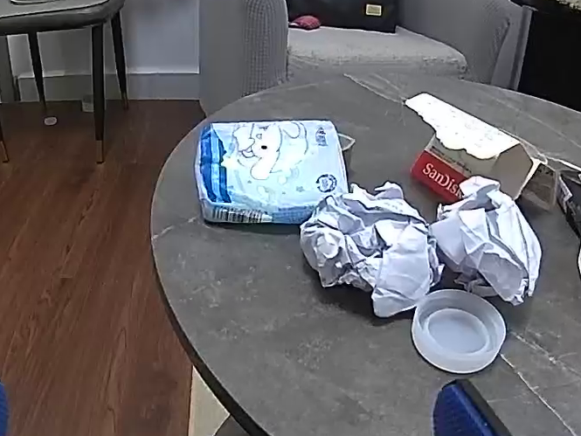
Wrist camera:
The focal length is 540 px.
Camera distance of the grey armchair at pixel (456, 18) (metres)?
Roughly 1.171 metres from the viewpoint.
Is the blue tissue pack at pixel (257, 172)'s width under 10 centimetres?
yes
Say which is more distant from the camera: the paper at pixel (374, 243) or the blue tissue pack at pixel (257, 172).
That would be the blue tissue pack.
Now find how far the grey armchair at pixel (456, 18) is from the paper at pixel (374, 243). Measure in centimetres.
Close to 121.9 centimetres.
